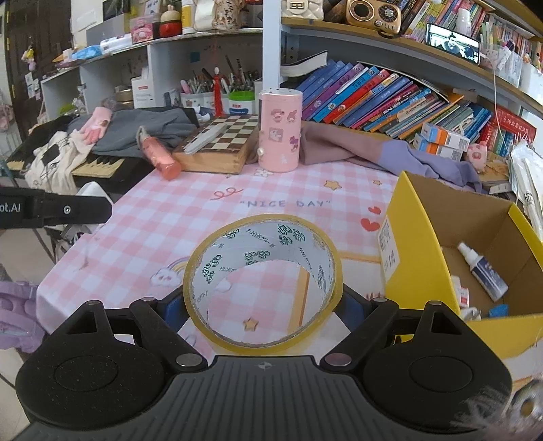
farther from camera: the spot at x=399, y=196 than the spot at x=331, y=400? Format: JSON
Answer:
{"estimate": true}
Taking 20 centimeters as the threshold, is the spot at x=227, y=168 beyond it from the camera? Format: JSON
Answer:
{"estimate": true}
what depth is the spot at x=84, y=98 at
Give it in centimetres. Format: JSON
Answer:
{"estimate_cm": 76.5}
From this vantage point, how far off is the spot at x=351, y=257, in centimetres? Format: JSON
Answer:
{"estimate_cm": 32.5}
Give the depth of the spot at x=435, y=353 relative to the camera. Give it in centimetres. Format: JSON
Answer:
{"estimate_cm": 5.0}
